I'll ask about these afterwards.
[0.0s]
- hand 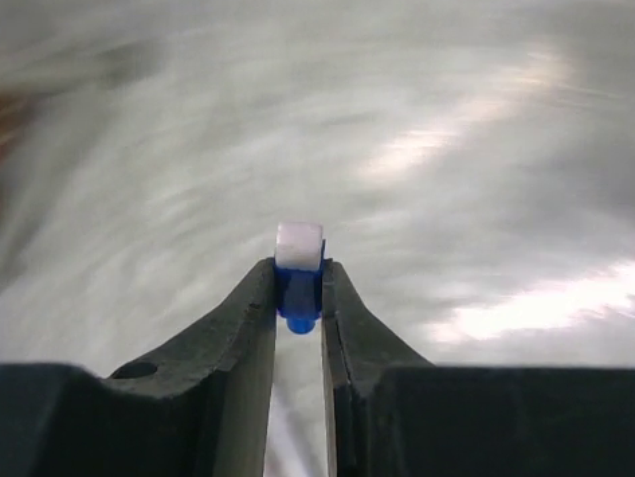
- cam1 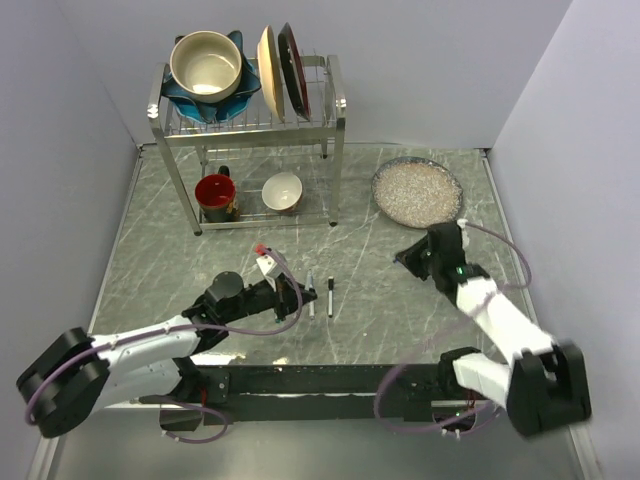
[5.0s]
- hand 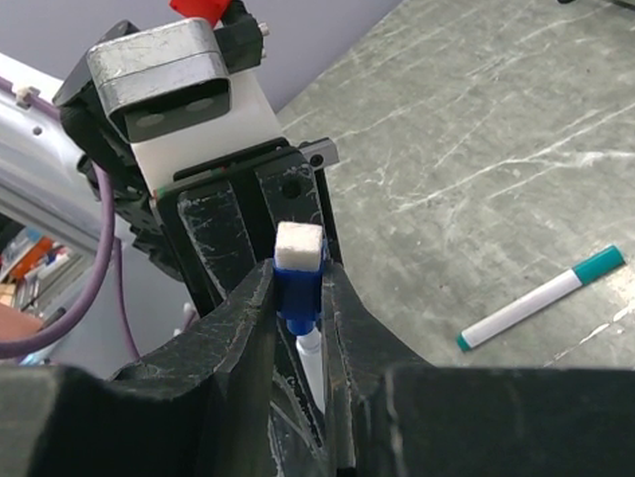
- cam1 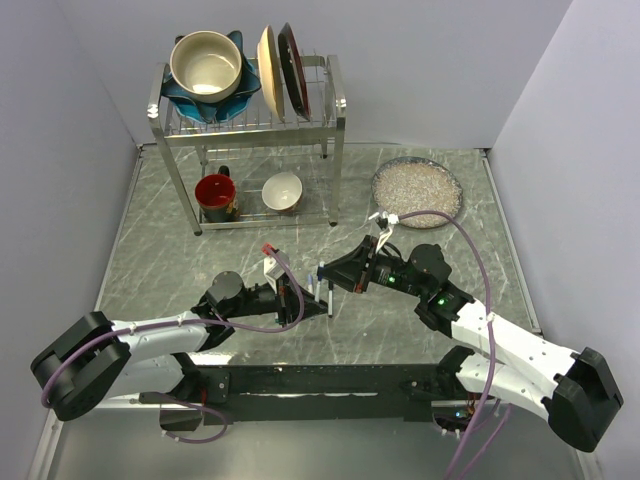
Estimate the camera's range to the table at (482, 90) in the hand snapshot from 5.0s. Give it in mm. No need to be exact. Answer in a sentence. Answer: By my estimate, the table at (482, 90) in the hand snapshot from 5.0s is 501 mm from the camera.
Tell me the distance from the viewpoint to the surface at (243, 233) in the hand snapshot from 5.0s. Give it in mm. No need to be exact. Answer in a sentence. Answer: The scene depth at the surface at (243, 233) in the hand snapshot from 5.0s is 201 mm.
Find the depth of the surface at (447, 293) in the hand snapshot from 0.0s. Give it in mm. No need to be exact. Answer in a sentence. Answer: Relative to the camera, the surface at (447, 293) in the hand snapshot from 0.0s sits at a depth of 226 mm.
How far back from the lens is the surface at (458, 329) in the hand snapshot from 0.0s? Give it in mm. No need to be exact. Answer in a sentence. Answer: The surface at (458, 329) in the hand snapshot from 0.0s sits 228 mm from the camera.
